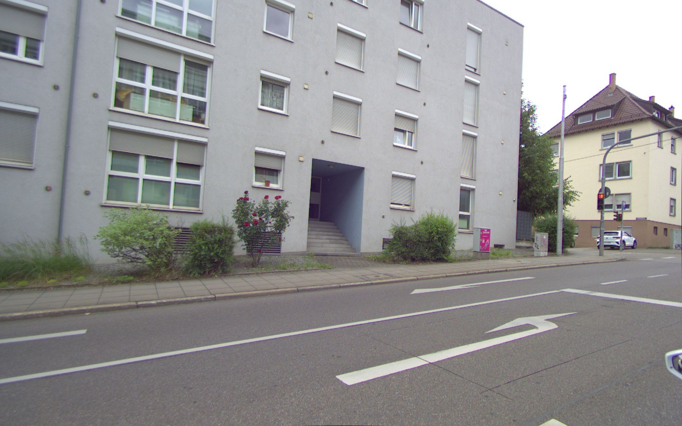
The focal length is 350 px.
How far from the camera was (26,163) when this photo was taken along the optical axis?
953 centimetres

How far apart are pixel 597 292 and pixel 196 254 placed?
9.59m

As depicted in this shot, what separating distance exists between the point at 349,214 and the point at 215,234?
732 cm

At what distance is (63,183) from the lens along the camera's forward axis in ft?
32.1

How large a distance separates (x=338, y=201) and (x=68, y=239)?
1016 centimetres

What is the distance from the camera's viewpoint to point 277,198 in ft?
35.5

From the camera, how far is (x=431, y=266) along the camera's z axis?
473 inches

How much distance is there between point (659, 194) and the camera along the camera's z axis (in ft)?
107

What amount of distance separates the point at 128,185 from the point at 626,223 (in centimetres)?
3890

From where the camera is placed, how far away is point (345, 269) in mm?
10672

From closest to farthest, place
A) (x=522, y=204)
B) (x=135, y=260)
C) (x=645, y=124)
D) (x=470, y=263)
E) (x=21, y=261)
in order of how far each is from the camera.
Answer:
1. (x=21, y=261)
2. (x=135, y=260)
3. (x=470, y=263)
4. (x=522, y=204)
5. (x=645, y=124)

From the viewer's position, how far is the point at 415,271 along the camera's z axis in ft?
34.7

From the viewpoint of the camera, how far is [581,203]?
35315 mm

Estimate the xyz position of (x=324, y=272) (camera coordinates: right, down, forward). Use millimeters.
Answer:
(-549, 1578, 10049)

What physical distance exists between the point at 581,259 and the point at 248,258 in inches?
545

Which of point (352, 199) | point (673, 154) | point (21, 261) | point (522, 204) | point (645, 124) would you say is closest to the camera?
point (21, 261)

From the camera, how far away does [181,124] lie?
1136cm

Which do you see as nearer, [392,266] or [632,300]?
[632,300]

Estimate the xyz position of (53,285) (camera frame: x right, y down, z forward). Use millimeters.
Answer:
(-6282, 1450, 7579)

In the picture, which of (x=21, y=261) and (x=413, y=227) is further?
(x=413, y=227)

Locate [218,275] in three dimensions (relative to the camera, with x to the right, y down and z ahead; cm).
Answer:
(-331, 153, 927)

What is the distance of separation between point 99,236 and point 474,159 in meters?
16.9
